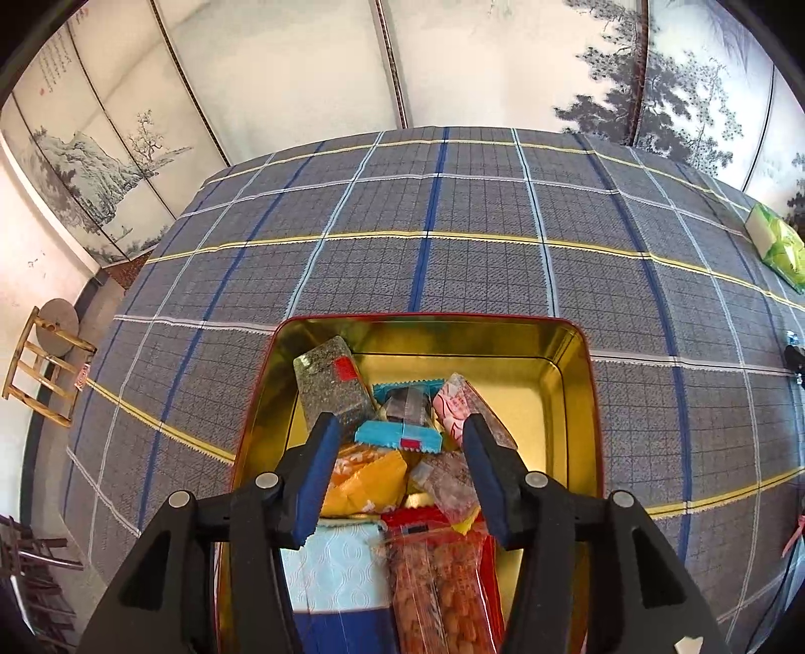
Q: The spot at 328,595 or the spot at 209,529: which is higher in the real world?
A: The spot at 209,529
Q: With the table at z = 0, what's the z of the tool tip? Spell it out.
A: Five centimetres
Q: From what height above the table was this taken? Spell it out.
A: Eighteen centimetres
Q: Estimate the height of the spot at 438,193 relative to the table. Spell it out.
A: Zero centimetres
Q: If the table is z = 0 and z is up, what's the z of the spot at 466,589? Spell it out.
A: Four centimetres
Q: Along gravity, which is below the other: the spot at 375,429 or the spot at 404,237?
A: The spot at 404,237
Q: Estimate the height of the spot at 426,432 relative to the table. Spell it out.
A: Three centimetres
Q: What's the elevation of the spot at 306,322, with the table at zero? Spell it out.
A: Five centimetres
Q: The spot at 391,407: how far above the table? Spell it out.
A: Three centimetres
